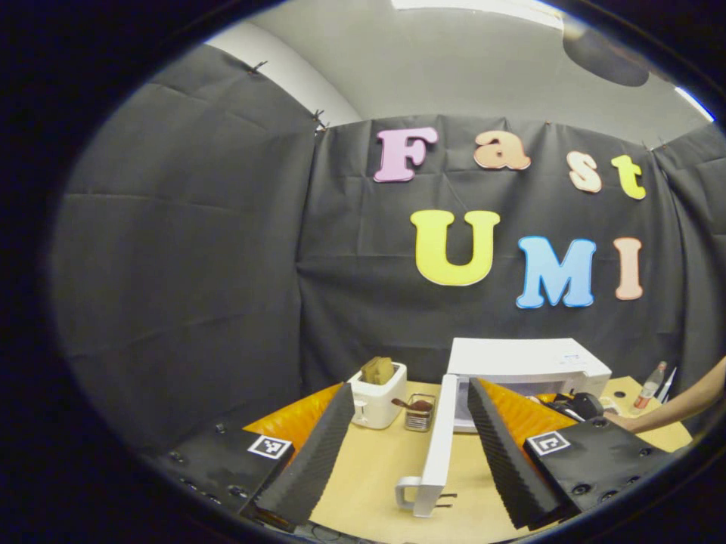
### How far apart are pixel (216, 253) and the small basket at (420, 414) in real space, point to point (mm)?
~800 millimetres.

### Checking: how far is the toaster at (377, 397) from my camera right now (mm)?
~529 millimetres.

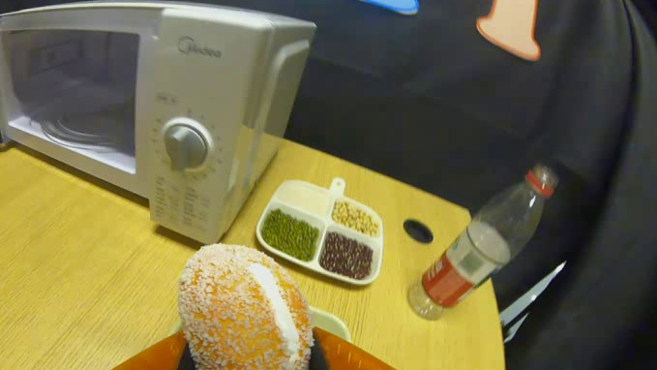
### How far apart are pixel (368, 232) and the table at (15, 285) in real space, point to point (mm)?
~424 millimetres.

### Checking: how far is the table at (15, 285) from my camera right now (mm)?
~159 millimetres.

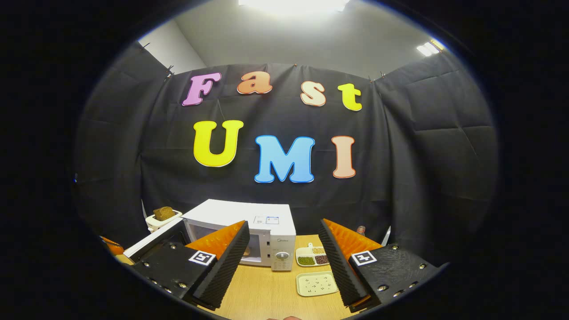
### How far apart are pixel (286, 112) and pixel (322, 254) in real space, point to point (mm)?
~894 millimetres.

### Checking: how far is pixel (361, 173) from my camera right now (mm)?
~840 millimetres.

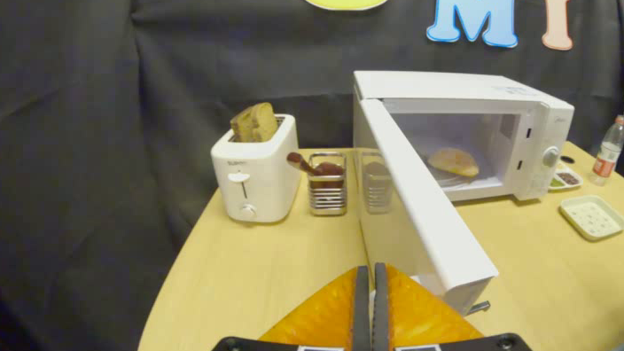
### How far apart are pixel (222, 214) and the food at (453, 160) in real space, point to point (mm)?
~527 millimetres.

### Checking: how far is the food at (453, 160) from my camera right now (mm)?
~585 millimetres.

